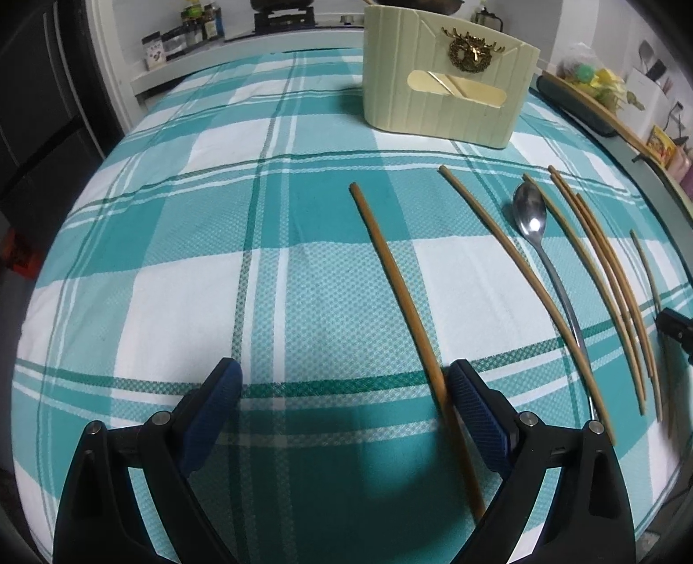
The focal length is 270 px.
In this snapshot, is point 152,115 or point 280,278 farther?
point 152,115

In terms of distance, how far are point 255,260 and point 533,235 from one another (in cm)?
18.2

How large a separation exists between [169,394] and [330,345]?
0.084 m

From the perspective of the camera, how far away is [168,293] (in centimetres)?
13.1

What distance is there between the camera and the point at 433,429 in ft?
0.325

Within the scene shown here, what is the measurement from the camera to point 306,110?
9.73 inches

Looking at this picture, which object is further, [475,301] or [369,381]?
[475,301]

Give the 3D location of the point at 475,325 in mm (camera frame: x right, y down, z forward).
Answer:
(65, 22, 124)

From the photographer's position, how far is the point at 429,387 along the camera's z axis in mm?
109

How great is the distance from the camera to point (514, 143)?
239 millimetres

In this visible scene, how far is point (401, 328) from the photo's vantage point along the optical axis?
124mm

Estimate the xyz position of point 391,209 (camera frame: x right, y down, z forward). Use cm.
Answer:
(2.8, -4.6, 16.6)

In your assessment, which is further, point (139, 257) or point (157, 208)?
point (157, 208)

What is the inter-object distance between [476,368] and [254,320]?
10.8 centimetres

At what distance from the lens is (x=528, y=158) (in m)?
0.223

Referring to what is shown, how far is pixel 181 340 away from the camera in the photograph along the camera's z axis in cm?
11.7

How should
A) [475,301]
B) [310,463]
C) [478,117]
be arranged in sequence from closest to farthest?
[310,463] < [475,301] < [478,117]

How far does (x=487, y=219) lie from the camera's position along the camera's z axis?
0.529 ft

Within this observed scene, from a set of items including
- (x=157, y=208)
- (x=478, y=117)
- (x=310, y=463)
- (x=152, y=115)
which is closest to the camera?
(x=310, y=463)

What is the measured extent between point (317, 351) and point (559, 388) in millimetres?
130

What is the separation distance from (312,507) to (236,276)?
0.389ft

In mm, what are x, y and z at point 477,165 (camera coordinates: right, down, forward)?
(114, -101, 201)

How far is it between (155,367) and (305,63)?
0.524 metres
